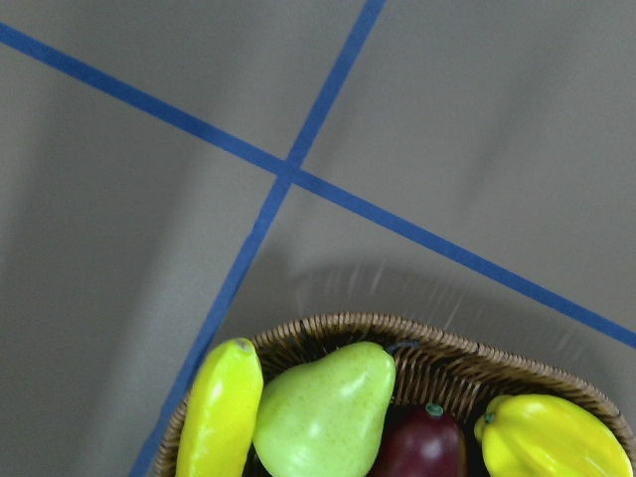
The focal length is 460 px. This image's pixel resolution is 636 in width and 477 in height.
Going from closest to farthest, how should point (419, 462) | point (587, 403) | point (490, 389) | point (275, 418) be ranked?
point (275, 418) → point (419, 462) → point (587, 403) → point (490, 389)

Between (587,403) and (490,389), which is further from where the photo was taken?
(490,389)

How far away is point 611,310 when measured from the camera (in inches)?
12.49

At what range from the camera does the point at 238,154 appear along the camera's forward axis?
276mm

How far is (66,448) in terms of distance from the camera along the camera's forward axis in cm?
30.9

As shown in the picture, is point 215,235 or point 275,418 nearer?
point 275,418

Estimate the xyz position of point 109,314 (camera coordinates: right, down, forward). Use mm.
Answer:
(-133, 49, 292)

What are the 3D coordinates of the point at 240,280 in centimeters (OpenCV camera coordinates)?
(-4.9, 2.8, 29.3)

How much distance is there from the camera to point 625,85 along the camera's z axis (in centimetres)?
28.4

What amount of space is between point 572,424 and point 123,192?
0.30 m

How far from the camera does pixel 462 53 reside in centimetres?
27.3

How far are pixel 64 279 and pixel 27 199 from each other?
53mm

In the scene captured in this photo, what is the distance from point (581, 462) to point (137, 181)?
0.31 m

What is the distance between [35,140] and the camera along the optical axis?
0.27 meters

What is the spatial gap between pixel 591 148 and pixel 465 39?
0.354 feet

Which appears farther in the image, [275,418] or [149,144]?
[149,144]

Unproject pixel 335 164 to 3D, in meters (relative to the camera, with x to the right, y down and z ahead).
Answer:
(0.010, -0.045, 0.282)

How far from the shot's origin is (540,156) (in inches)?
11.41

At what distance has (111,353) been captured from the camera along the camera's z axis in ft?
0.97

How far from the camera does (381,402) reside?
0.25 meters

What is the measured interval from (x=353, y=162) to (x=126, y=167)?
0.14 meters

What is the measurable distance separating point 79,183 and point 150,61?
0.275 ft

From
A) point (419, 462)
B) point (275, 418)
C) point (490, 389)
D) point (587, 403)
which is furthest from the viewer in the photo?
point (490, 389)
